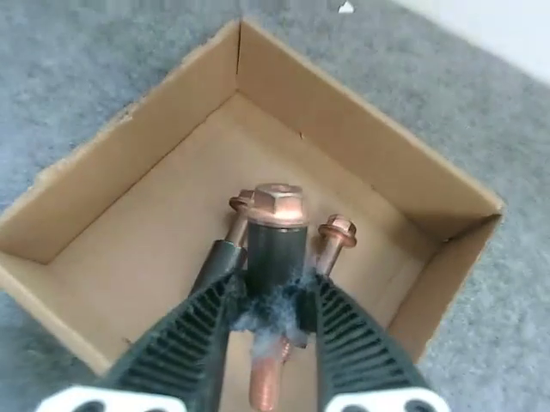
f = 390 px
Question: Under 410 mm from the camera, the cardboard box at (362, 120)?
1) Yes
2) No
Answer: 1

Question: Figure out whether point (81, 227) or the assembled bolt at (278, 203) is nearer the camera.
1) the assembled bolt at (278, 203)
2) point (81, 227)
Answer: 1

Question: For the log: distance between point (131, 122) and the cardboard box at (362, 120)?
1) 105 mm
2) 33 mm
3) 59 mm
4) 18 mm
Answer: 1

Question: Point (152, 117) — depth?
1) 180 mm
2) 373 mm
Answer: 1

Question: I'd like to know which is nearer the camera: point (74, 40) or point (131, 122).
1) point (74, 40)
2) point (131, 122)
Answer: 2

